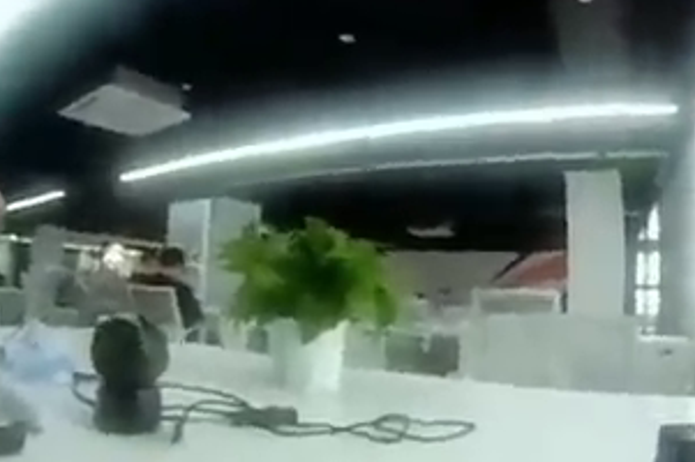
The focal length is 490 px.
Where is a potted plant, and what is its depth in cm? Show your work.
Pixel: (315, 278)
Opposite edges: (266, 327), (377, 247)
Size in pixels = sqrt((377 - 266)^2 + (327 - 247)^2) = 137 px
Actual size ≈ 24.4 cm
Distance from the camera = focal length * actual size / size in pixels = 490 * 24.4 / 137 = 87.3 cm
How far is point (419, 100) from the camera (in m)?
3.53
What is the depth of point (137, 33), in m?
2.89
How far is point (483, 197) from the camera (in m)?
4.60
